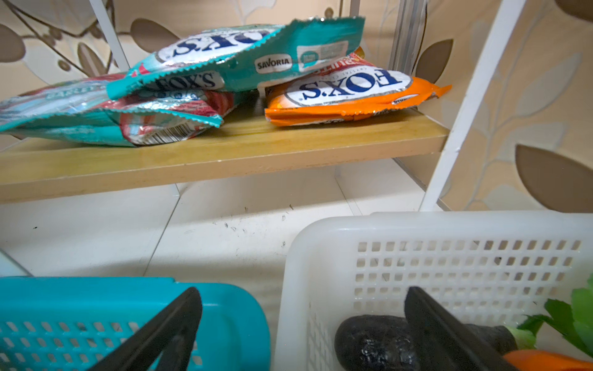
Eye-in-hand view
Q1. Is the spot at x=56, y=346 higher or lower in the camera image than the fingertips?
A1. In the camera image, the spot at x=56, y=346 appears lower than the fingertips.

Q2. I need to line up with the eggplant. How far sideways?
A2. Around 2.0 in right.

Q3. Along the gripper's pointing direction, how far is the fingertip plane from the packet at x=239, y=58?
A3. I'd say 2.5 in.

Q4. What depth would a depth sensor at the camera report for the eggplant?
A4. 5.7 in.

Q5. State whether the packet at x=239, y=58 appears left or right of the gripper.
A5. That's left.

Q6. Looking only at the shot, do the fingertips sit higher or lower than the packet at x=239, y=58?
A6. In the shot, the fingertips appear lower than the packet at x=239, y=58.

